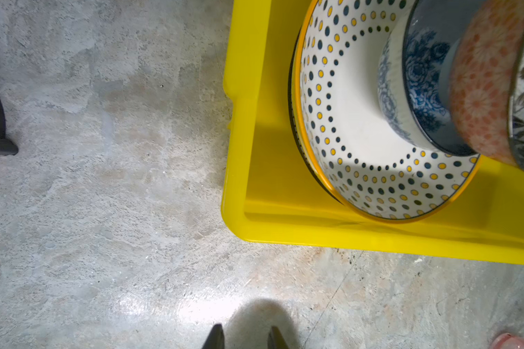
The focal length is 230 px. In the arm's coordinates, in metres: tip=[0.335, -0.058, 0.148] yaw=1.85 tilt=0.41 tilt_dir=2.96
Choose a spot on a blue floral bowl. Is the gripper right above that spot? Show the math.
Blue floral bowl: at (420, 80)
Spot straight below the gripper: (215, 242)
Gap right in the image ≈ 0.124 m
Gap up in the image ≈ 0.116 m
Image right, in the arm's axes = (cos(yaw), sin(yaw)) = (cos(1.85), sin(1.85)) = (-0.276, 0.961)
Image up, in the arm's axes = (-sin(yaw), cos(yaw)) = (-0.961, -0.276)
Move = gap right * image right + gap up * image up = 0.124 * (-0.276, 0.961) + 0.116 * (-0.961, -0.276) = (-0.146, 0.087) m
Target = tip + move = (0.335, -0.058) + (-0.146, 0.087) = (0.189, 0.029) m
Length of the move = sqrt((-0.146)^2 + 0.087^2) = 0.170 m
Lined up (within 0.02 m)? 0.170 >= 0.02, so no
